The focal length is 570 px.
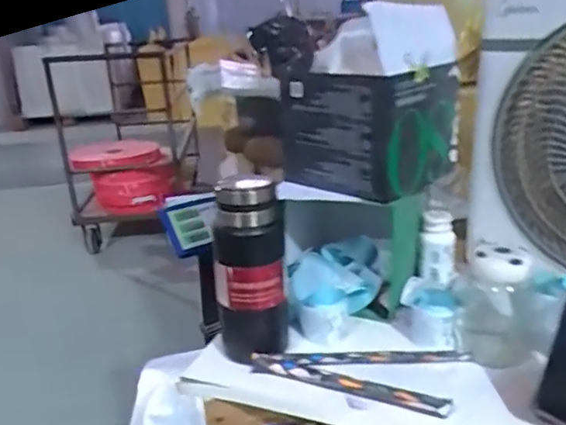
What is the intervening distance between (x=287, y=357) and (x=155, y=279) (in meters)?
1.650

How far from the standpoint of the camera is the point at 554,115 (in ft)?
2.236

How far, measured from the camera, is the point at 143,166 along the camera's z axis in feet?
7.861

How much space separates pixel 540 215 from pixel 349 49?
32.8cm

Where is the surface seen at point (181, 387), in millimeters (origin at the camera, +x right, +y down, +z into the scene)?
(-112, 193, 625)

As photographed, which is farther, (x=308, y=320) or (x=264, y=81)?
(x=264, y=81)

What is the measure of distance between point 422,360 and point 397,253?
15.8 cm

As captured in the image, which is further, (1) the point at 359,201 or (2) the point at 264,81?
(2) the point at 264,81

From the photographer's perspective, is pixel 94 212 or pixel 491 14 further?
pixel 94 212

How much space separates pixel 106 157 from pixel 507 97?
186.7 centimetres

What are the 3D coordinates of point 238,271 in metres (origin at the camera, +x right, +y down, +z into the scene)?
(-0.048, 0.064, 0.613)

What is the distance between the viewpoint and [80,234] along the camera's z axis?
7.738 feet

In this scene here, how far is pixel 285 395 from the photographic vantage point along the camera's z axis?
610 millimetres

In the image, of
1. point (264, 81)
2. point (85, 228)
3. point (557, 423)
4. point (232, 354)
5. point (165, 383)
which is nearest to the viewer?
point (557, 423)

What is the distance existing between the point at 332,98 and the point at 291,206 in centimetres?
14.3

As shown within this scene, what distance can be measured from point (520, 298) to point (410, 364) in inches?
6.62

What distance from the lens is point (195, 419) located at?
102.8cm

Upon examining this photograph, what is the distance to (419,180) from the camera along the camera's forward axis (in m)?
0.704

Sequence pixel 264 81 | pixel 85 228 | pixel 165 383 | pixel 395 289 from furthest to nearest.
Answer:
pixel 85 228 > pixel 264 81 > pixel 165 383 > pixel 395 289

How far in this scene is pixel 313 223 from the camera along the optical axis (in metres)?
0.765

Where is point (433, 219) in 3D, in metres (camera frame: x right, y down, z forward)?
(0.205, 0.010, 0.770)

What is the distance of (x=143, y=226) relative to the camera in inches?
97.82

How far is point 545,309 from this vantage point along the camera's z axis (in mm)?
681
